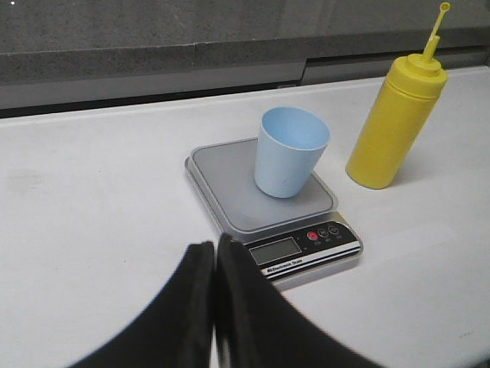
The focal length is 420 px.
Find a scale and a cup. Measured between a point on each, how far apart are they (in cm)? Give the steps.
Scale: pixel (298, 241), depth ≈ 45.9 cm
Cup: pixel (293, 136), depth ≈ 48.2 cm
Offset across the image ≈ 11.6 cm
Depth offset = 48.2 - 45.9 = 2.3 cm
Total distance = √(offset across the image² + depth offset²) = √(11.6² + 2.3²) = 11.8 cm
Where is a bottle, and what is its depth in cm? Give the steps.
Pixel: (416, 79)
Edge pixels: (363, 185), (437, 36)
Size in pixels = √((437 - 363)² + (185 - 36)²) = 166 px
True size ≈ 20.2 cm
Distance = focal length · true size / size in pixels = 420 · 20.2 / 166 = 51.1 cm
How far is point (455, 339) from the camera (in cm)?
41.9
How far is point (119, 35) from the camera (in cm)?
59.3
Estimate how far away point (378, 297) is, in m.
0.44
